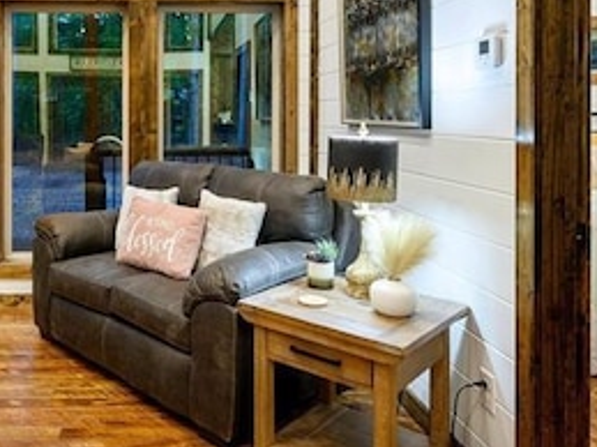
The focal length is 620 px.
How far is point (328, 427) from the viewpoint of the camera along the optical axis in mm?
2633

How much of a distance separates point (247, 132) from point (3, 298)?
207cm

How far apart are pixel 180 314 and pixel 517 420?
4.10ft

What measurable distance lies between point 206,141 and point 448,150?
2191 millimetres

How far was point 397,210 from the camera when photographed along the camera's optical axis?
313 cm

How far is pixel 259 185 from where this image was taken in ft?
10.6

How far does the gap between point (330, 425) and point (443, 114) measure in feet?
4.27

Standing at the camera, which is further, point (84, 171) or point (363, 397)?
point (84, 171)

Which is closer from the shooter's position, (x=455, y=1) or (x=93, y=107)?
(x=455, y=1)

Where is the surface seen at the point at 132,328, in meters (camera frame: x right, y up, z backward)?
(-0.78, -0.48, -2.89)

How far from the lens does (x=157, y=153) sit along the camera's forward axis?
4247 millimetres

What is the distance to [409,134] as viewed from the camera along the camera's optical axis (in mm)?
2955

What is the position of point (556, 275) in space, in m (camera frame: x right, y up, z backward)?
(0.73, -0.13, -2.12)

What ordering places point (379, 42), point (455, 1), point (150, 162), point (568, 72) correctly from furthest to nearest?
point (150, 162) > point (379, 42) > point (455, 1) > point (568, 72)

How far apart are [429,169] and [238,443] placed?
1.36m

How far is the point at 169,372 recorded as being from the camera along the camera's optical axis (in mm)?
2730

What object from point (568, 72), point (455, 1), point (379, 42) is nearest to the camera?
point (568, 72)

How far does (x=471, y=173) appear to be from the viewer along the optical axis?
2.46m

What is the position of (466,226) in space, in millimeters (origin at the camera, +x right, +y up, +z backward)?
(589, 9, -2531)

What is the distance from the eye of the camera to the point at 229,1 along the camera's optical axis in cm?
416

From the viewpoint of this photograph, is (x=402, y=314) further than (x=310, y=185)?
No

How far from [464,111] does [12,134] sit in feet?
10.0

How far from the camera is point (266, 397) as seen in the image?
2440 millimetres
